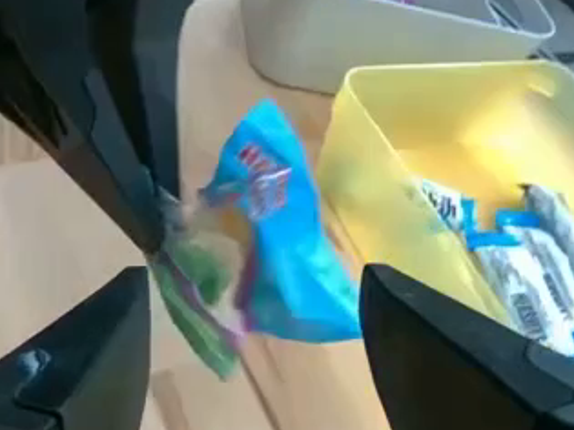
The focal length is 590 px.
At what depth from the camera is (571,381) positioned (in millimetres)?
70

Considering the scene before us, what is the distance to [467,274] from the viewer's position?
0.27 meters

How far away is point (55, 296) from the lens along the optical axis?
0.26 meters

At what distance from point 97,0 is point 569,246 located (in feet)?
1.02

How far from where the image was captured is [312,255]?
0.521 feet

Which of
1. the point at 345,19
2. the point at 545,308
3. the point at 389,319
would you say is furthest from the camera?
the point at 345,19

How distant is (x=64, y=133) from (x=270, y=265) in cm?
6.5

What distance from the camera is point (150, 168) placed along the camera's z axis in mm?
161

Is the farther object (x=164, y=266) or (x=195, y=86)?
(x=195, y=86)

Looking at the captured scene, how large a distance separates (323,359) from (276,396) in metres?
0.03

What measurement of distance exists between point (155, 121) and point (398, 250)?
17.6cm

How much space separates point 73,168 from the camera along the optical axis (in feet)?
0.53

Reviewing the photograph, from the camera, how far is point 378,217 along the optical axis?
1.035 ft

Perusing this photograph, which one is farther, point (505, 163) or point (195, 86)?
point (505, 163)

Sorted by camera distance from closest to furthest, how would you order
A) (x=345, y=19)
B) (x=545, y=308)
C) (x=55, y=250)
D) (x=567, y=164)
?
1. (x=55, y=250)
2. (x=545, y=308)
3. (x=345, y=19)
4. (x=567, y=164)

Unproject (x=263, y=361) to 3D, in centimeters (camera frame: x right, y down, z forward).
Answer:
(-1.2, 6.6, 27.3)

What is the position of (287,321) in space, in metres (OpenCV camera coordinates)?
(-0.001, 0.028, 0.159)

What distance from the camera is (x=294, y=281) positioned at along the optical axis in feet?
0.51

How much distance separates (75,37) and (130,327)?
0.09 meters

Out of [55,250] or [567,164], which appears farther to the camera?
[567,164]

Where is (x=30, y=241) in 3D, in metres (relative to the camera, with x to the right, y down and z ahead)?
(-0.120, 0.012, 0.266)

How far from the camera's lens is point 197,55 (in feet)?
1.29

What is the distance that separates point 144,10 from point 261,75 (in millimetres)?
254
